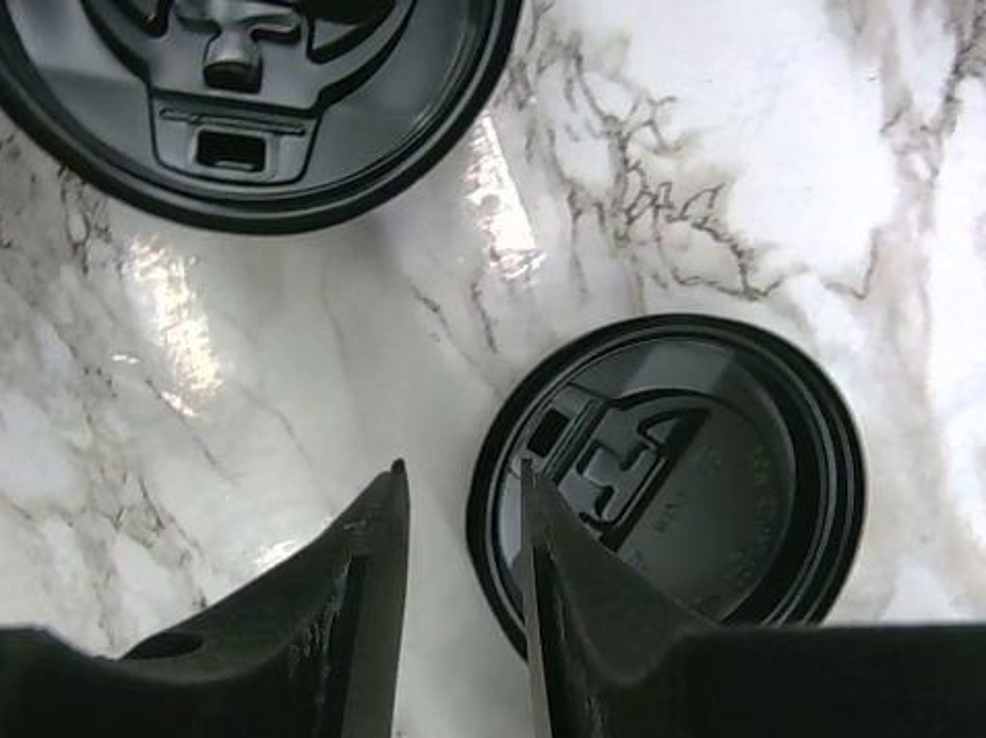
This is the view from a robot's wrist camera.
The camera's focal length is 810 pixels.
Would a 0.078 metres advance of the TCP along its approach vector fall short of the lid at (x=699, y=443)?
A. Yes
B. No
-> B
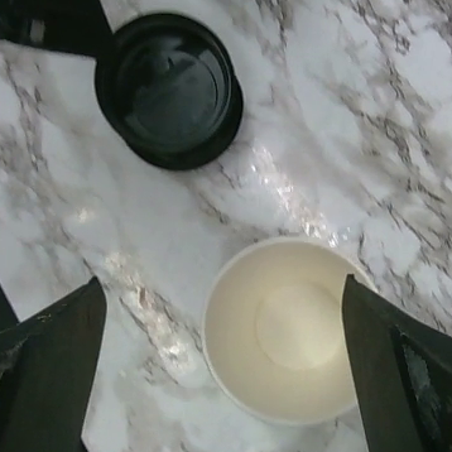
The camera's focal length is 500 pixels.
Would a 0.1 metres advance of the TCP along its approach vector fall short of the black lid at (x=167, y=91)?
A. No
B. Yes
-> B
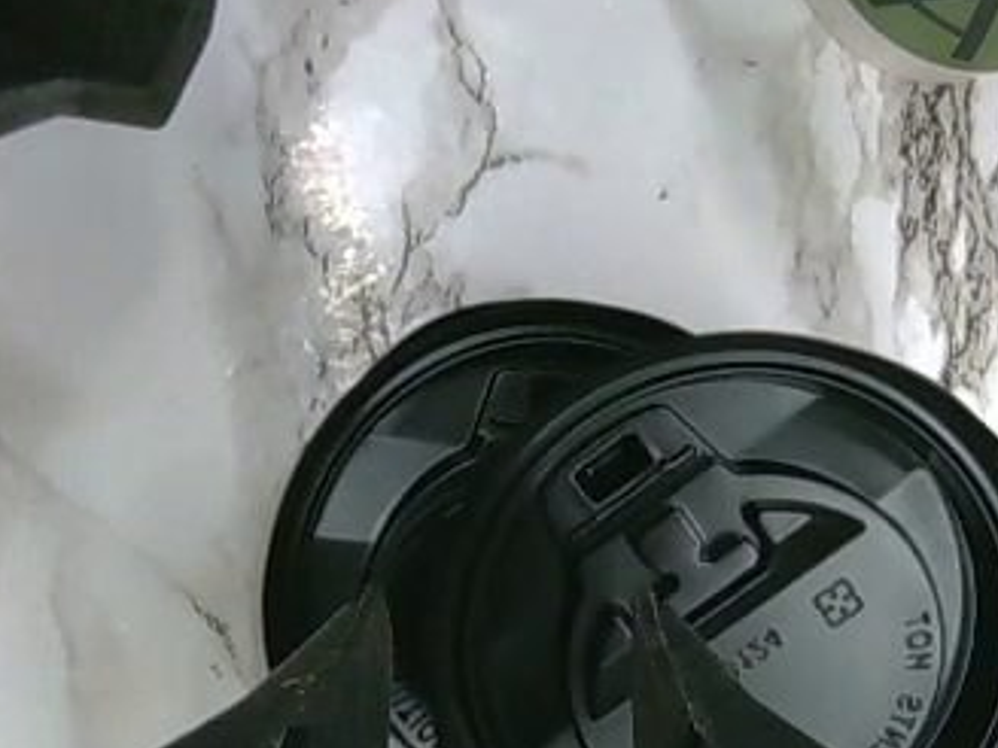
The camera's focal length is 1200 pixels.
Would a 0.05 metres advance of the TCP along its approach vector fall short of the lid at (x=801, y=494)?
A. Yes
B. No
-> B
